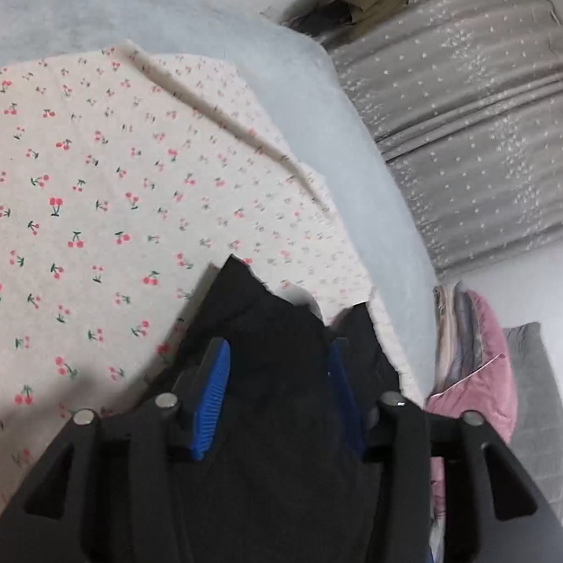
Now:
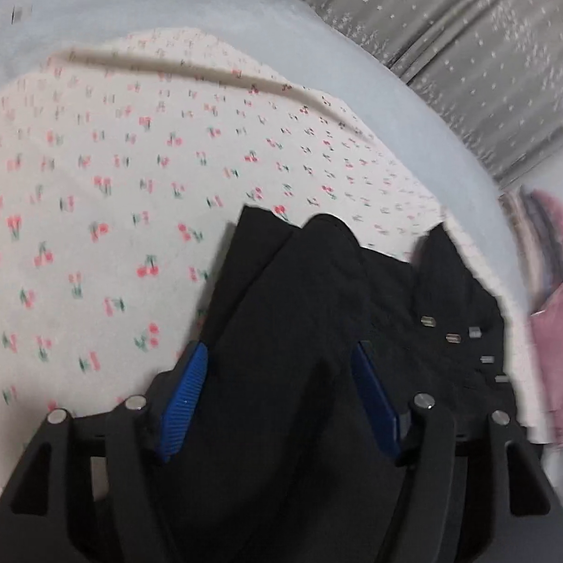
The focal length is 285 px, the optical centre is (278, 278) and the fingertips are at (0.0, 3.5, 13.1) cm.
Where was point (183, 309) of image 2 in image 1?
[168, 316]
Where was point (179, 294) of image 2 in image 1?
[168, 304]
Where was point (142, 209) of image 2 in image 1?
[156, 232]
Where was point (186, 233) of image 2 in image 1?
[181, 262]
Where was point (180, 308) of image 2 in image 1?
[166, 315]
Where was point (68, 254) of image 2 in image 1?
[96, 249]
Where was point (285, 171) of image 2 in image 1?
[260, 232]
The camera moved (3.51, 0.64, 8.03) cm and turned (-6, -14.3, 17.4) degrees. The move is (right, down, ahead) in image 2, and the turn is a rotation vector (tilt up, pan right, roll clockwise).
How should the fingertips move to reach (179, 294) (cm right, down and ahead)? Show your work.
In image 1: (168, 304)
Lens distortion: small
Without the rotation = (168, 304) rotated by (6, 14.3, -17.4) degrees = (251, 293)
Disparity in x = 251 - 179 = 72 px
Pixels from centre = 251 - 278 = -27 px
Depth = (focal length * move right - pixels from centre * move ahead) / disparity = (285 * 3.51 - (-27) * 8.03) / 72 = (1000.35 - (-216.81)) / 72 = 1217.16 / 72 = 16.9 cm
Right of the camera ≈ -6.1 cm
Down from the camera ≈ 1.0 cm
Offset = (right, down, depth) - fingertips = (-6.1, 1.0, 16.9) - (0.0, 3.5, 13.1) = (-6.1, -2.5, 3.8) cm
Between the fingers? no
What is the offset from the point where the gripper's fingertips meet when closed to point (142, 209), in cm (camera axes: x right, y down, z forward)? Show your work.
In image 1: (156, 232)
Lens distortion: noticeable, but triangulation still works here
Without the rotation = (156, 232) rotated by (6, 14.3, -17.4) degrees = (220, 232)
Disparity in x = 220 - 142 = 78 px
Pixels from centre = 220 - 278 = -58 px
Depth = (focal length * move right - pixels from centre * move ahead) / disparity = (285 * 3.51 - (-58) * 8.03) / 78 = (1000.35 - (-465.74)) / 78 = 1466.09 / 78 = 18.8 cm
Right of the camera ≈ -10.0 cm
Down from the camera ≈ -5.1 cm
Offset = (right, down, depth) - fingertips = (-10.0, -5.1, 18.8) - (0.0, 3.5, 13.1) = (-10.0, -8.6, 5.7) cm
Between the fingers? no
